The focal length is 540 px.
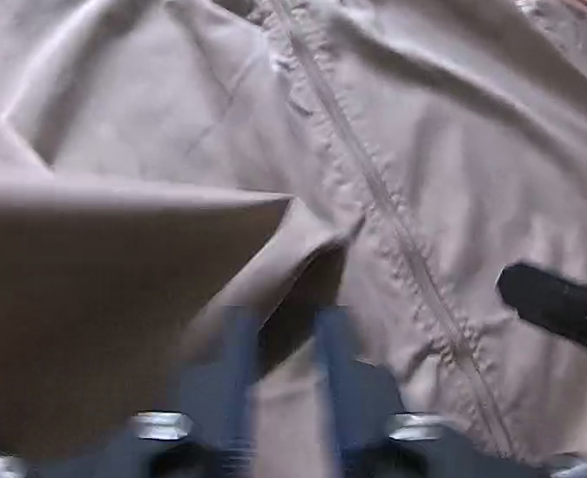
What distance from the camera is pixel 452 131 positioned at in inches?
14.25

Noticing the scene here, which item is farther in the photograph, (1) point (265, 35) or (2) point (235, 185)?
(1) point (265, 35)

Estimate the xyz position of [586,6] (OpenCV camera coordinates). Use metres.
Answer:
(0.379, -0.286, 0.568)

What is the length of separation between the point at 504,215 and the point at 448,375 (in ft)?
0.409

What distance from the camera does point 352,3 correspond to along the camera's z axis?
15.75 inches

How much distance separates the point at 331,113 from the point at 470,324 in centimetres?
15.5

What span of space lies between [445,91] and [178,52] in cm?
19.6

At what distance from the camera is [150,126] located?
287 mm

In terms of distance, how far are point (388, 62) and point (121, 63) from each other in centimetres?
19.1

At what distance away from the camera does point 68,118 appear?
271 millimetres

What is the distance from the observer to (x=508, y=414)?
0.275 m

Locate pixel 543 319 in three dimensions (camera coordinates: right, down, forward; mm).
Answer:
(87, 30, 172)

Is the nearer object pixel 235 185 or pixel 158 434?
pixel 158 434

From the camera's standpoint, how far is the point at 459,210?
1.082 feet

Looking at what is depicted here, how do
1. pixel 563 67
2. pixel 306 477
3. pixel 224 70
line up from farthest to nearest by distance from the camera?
pixel 563 67
pixel 224 70
pixel 306 477

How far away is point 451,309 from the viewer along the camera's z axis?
11.60 inches

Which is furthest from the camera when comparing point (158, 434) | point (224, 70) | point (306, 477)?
point (224, 70)

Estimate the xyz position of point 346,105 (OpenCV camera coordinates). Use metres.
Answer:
(0.034, -0.086, 0.341)

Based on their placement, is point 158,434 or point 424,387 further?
point 424,387

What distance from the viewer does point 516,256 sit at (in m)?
0.327

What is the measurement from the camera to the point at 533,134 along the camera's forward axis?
1.290ft

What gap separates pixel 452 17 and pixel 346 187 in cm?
23.5

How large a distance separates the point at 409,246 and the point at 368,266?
0.104 feet
